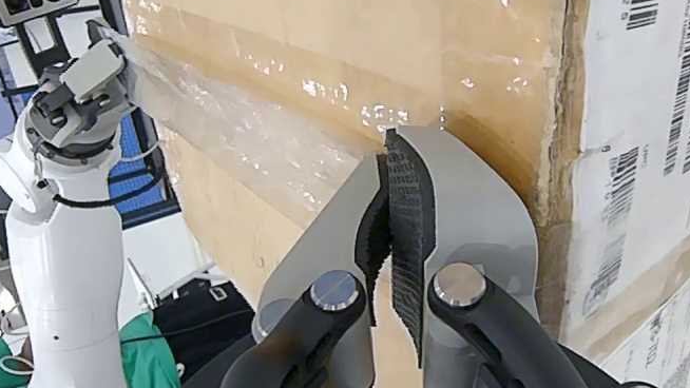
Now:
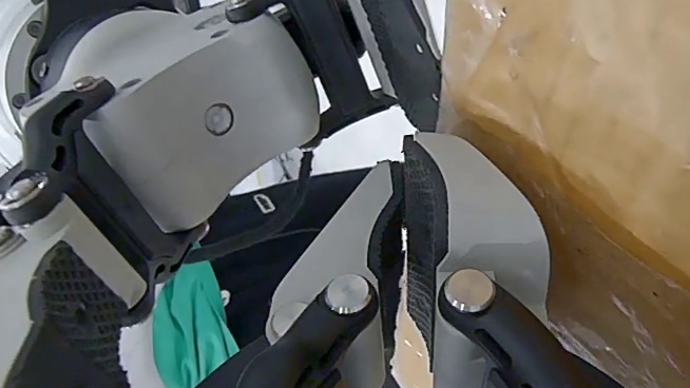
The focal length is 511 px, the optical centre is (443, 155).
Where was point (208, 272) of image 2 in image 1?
[165, 348]
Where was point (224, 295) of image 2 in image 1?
[179, 368]
